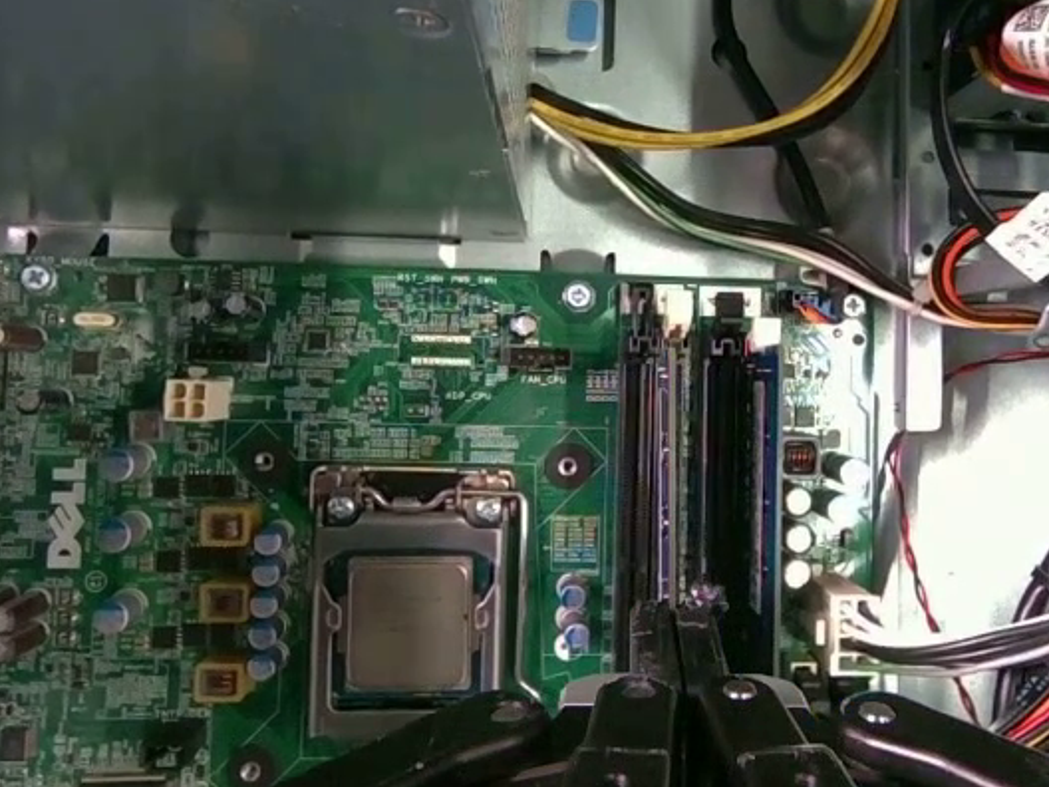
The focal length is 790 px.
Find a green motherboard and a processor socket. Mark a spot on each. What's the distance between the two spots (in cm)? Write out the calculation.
Green motherboard: at (291, 356), depth ≈ 19.6 cm
Processor socket: at (412, 605), depth ≈ 19.0 cm
Offset in the image plane ≈ 6.8 cm
Depth offset = 19.6 − 19.0 = 0.6 cm
Distance = √(offset in the image plane² + depth offset²) = √(6.8² + 0.6²) = 6.8 cm
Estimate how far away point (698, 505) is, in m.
0.195
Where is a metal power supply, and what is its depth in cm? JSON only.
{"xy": [229, 60], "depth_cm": 8.6}
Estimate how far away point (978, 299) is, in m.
0.194
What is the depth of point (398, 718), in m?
0.189
